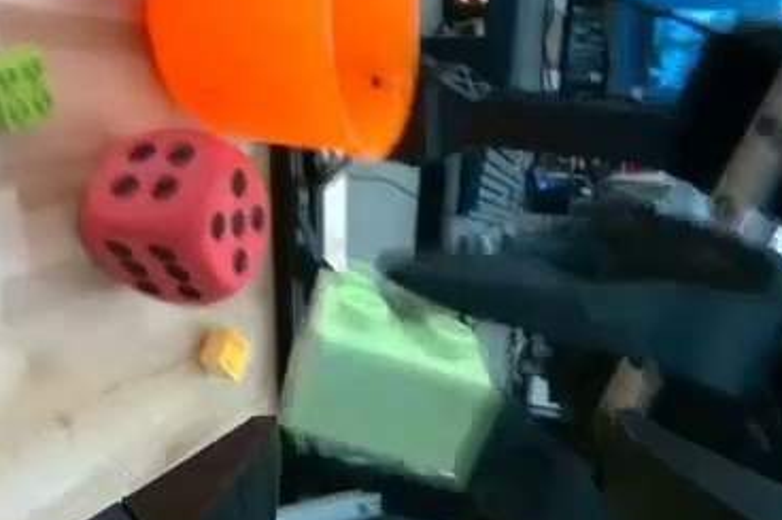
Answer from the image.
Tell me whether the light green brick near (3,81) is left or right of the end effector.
For the light green brick near (3,81), it's left.

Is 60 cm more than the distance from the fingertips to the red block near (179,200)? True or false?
True

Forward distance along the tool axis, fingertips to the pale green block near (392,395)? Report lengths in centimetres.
0.6 cm along the approach axis.

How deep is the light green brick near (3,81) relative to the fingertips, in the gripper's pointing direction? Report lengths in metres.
The light green brick near (3,81): 0.230 m.

